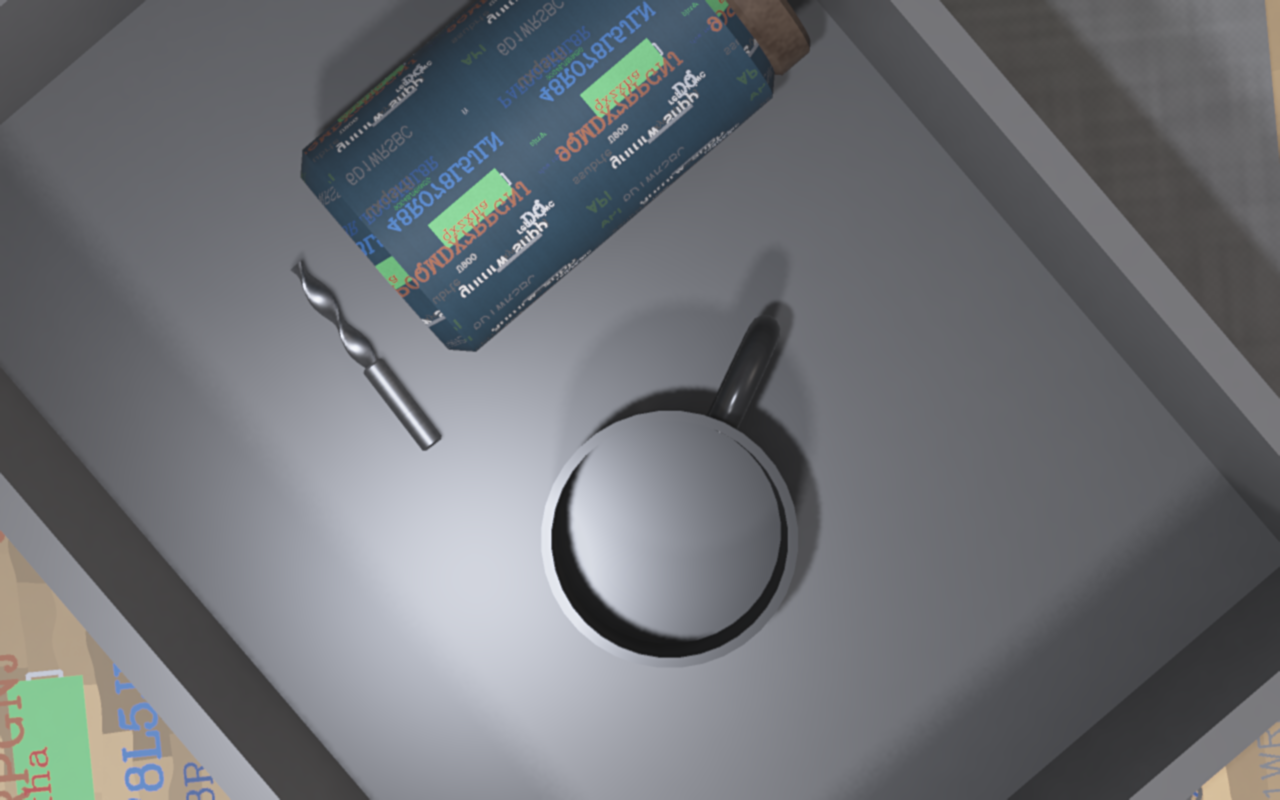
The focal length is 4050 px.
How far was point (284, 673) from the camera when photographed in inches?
51.79

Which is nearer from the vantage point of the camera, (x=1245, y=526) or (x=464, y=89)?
(x=464, y=89)

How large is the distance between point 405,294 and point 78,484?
0.127 meters

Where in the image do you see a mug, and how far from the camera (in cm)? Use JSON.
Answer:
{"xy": [674, 527], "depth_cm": 131.1}

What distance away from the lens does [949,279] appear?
131.5cm

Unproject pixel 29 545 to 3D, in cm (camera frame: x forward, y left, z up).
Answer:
(114.8, 17.3, -4.1)

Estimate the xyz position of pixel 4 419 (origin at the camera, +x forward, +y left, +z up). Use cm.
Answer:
(123.4, 19.4, -0.6)

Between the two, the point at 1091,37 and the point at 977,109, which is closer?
the point at 977,109

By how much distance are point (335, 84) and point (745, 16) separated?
0.156 m

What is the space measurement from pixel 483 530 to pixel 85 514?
0.471 ft

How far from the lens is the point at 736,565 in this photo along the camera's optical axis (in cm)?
131.1

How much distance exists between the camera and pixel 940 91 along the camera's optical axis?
1.206 m

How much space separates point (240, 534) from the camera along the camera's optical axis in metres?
1.315

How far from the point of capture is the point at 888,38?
122.0 cm

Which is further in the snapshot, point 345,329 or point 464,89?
point 345,329

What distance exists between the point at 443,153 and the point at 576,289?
107 millimetres

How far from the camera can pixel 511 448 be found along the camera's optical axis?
1315mm

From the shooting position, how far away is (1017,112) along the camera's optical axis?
1.148 m
